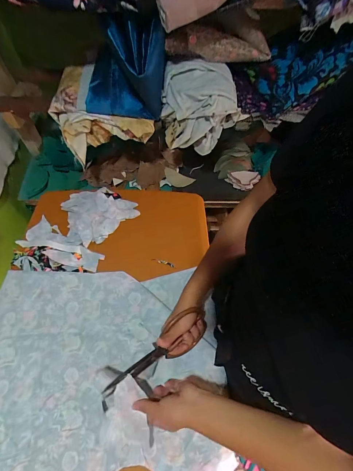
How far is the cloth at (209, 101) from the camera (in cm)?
66.0
